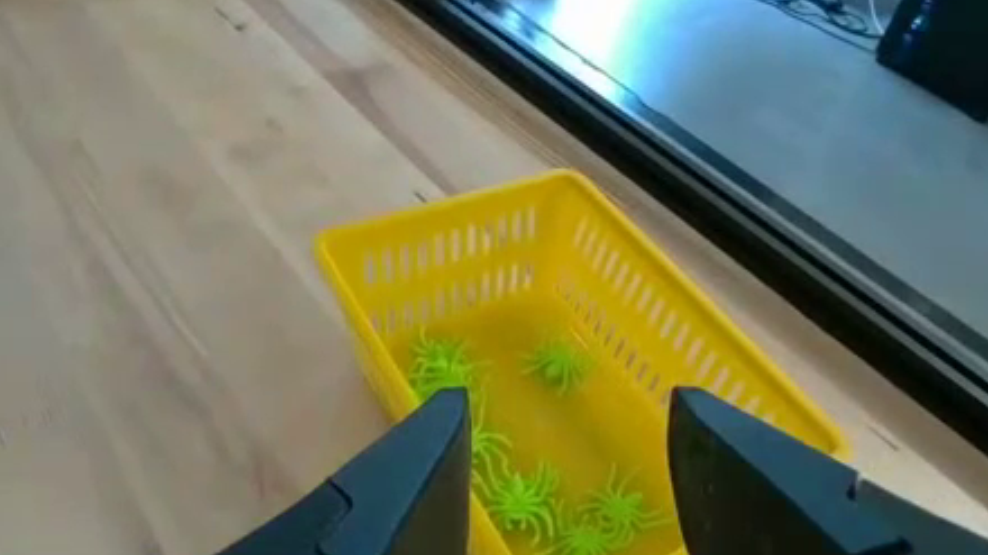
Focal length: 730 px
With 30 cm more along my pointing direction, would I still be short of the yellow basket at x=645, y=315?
no
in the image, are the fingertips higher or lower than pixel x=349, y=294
lower
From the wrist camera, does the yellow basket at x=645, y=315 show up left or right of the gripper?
right
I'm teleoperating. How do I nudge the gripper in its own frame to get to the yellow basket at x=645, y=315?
3.8 cm right, 4.8 cm down, 15.8 cm forward
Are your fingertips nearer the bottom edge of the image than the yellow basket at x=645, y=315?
yes
